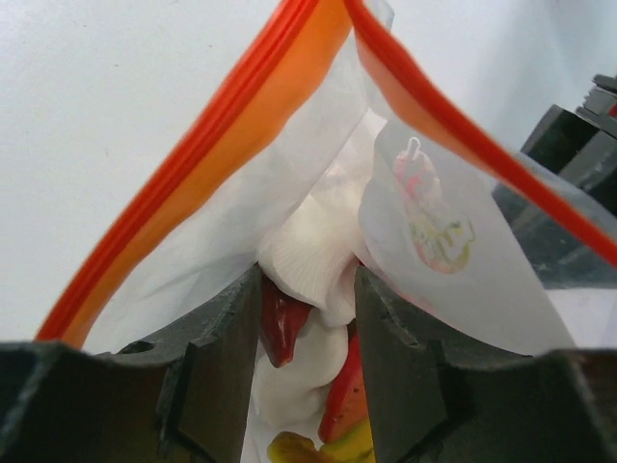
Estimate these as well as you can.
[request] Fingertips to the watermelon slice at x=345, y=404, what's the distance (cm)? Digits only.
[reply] 10.7
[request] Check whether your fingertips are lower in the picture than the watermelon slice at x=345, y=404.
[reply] no
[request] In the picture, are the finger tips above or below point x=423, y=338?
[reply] above
